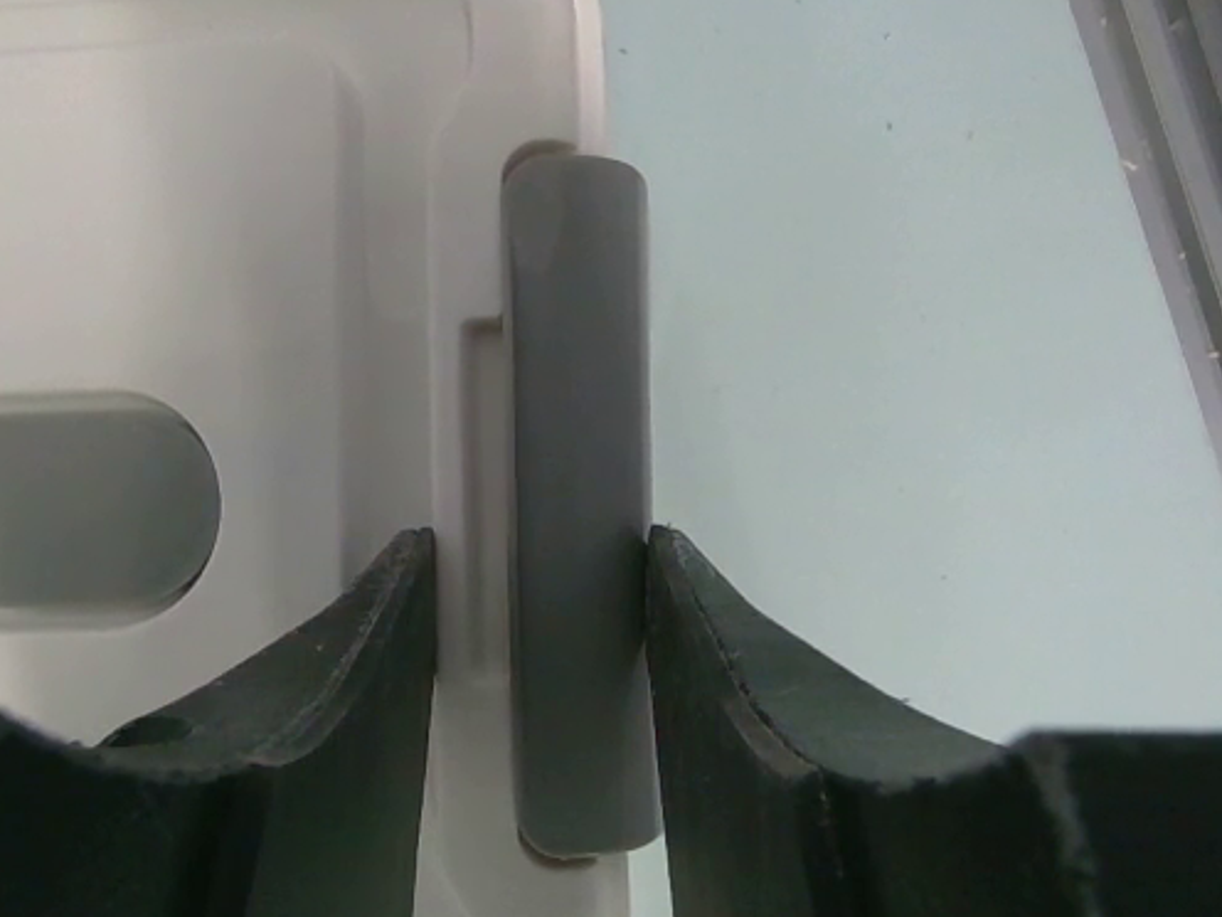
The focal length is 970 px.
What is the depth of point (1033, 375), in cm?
29.1
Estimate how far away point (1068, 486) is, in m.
0.288
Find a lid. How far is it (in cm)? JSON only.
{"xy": [124, 166], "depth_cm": 16.4}
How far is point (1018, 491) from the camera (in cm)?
28.9
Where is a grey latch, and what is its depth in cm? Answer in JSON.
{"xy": [572, 205], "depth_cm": 15.4}
